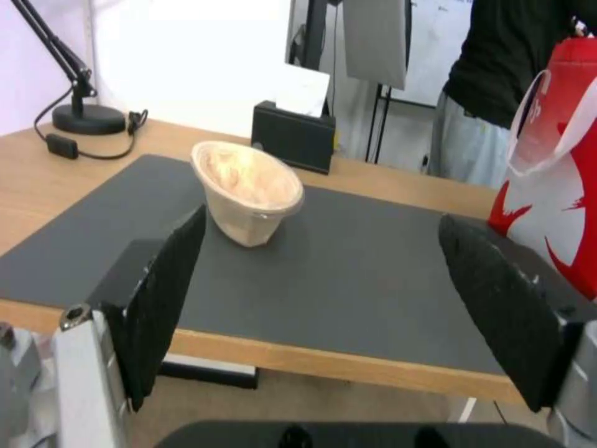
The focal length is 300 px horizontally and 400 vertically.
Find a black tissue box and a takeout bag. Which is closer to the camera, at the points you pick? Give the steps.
Black tissue box: at (299, 139), depth ≈ 73.2 cm
Takeout bag: at (546, 201), depth ≈ 51.5 cm
Comparison: 51.5 < 73.2
Closer: takeout bag
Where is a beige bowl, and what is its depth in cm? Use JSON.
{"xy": [254, 190], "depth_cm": 49.8}
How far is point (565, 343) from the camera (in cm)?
7.7
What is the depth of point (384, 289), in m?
0.41
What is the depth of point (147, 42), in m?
0.84
